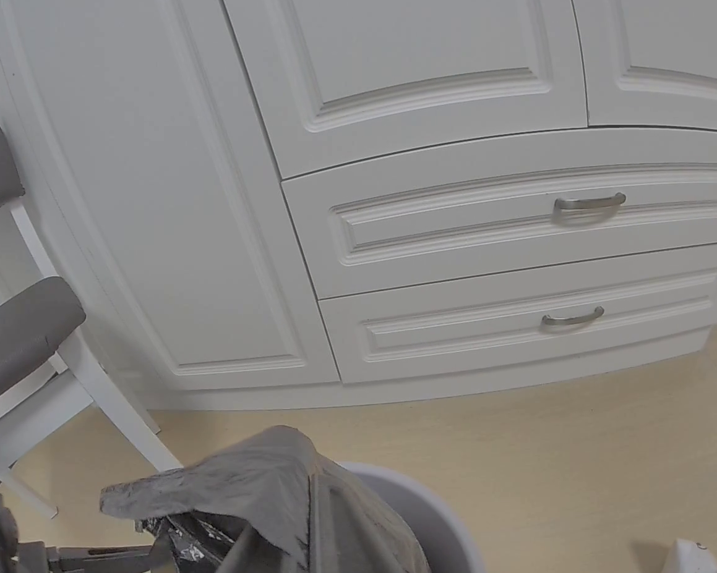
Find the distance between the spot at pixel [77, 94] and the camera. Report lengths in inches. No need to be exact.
12 in
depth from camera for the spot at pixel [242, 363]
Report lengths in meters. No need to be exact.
0.56 m
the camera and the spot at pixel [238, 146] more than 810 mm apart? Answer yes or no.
No
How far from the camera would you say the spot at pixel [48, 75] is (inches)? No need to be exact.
12 in
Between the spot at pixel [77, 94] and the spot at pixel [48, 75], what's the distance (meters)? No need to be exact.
0.07 m
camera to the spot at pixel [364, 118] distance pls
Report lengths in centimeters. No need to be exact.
36 cm
